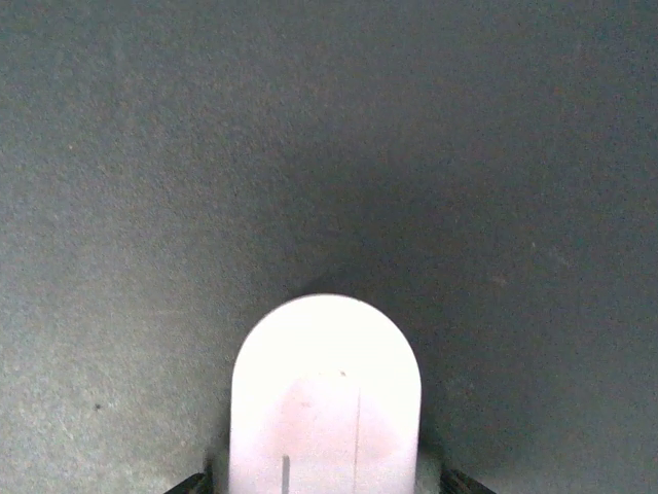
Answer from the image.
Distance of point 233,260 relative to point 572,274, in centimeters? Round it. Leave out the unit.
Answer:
8
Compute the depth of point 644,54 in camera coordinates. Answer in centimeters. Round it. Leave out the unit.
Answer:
11
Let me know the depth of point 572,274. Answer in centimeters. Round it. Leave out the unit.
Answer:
11
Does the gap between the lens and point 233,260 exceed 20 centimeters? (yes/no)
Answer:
No
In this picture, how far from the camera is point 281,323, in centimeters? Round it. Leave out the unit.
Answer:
10
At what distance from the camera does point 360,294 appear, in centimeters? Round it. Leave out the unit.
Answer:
11
